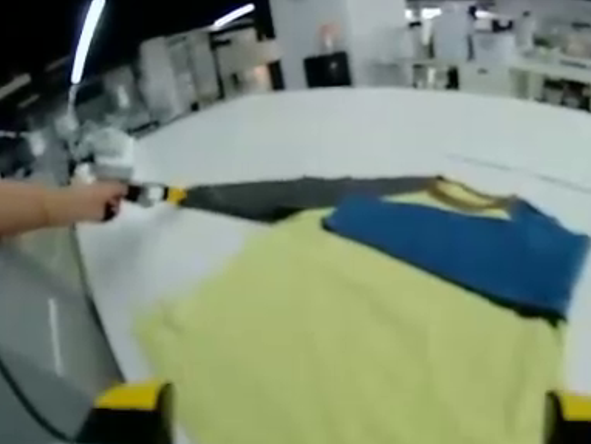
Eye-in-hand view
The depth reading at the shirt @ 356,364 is 23cm.
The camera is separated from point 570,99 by 316cm.
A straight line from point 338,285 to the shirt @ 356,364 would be 10cm long.
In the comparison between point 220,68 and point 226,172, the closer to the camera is point 226,172.
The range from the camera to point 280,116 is 108cm.
